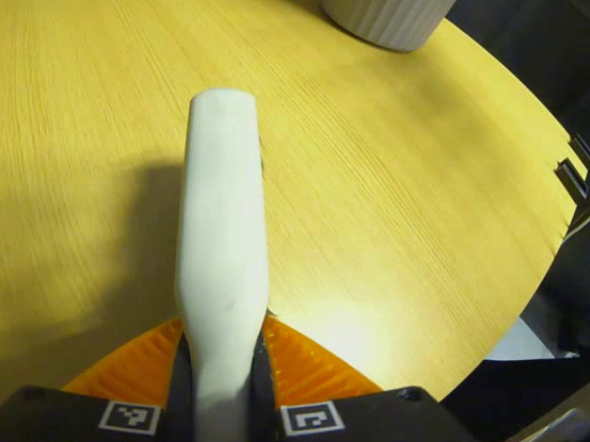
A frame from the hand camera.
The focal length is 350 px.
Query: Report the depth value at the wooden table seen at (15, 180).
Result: 188 millimeters.
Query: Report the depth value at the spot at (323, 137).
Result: 307 millimeters.
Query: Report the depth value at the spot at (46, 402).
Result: 65 millimeters.
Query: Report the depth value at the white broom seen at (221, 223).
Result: 128 millimeters.
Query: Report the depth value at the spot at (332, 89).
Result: 341 millimeters.
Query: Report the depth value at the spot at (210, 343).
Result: 117 millimeters.
